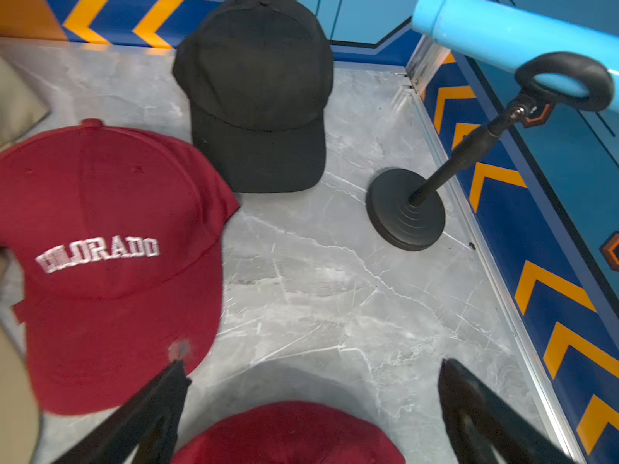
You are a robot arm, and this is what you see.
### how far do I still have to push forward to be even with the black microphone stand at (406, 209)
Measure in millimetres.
259 mm

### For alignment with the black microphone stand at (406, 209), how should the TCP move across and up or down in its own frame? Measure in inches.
4.8 in to the right, then 1.9 in down

